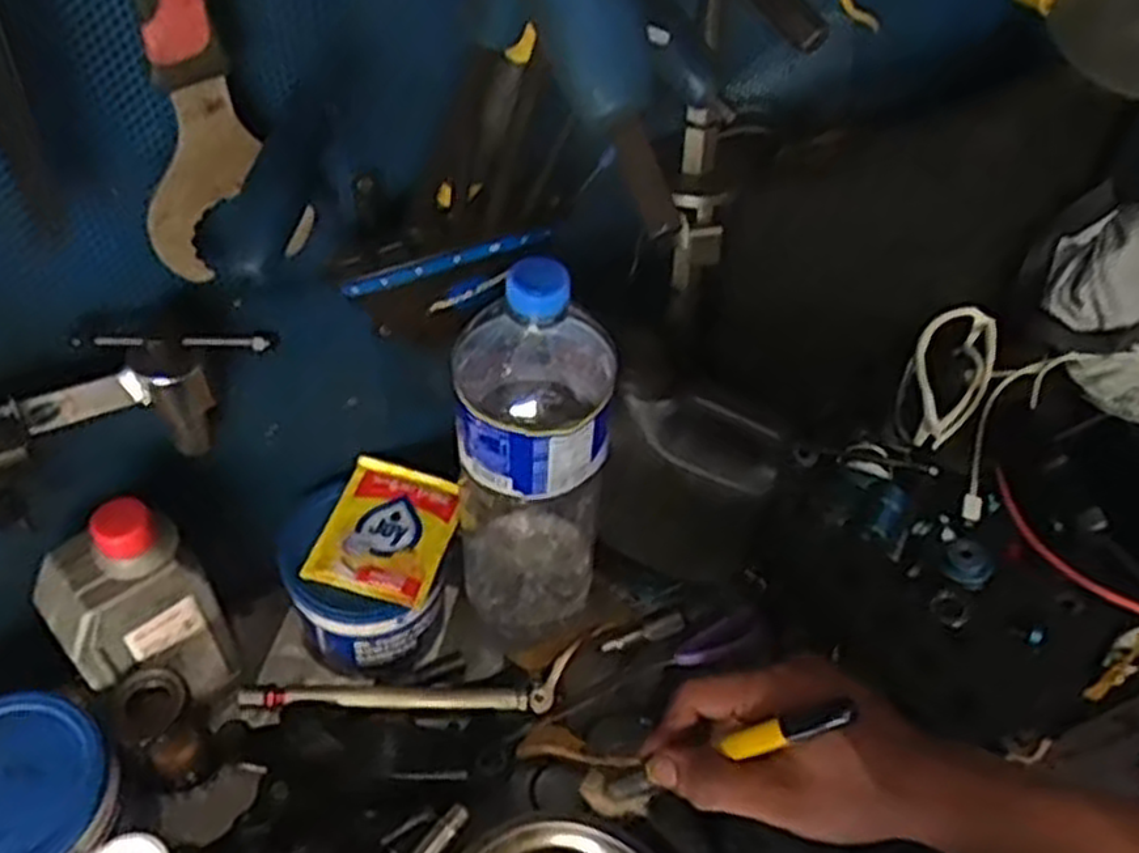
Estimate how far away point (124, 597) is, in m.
0.538
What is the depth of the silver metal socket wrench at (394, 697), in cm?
62.5
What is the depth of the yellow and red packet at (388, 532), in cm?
62.0
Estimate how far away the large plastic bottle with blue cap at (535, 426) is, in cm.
58.4
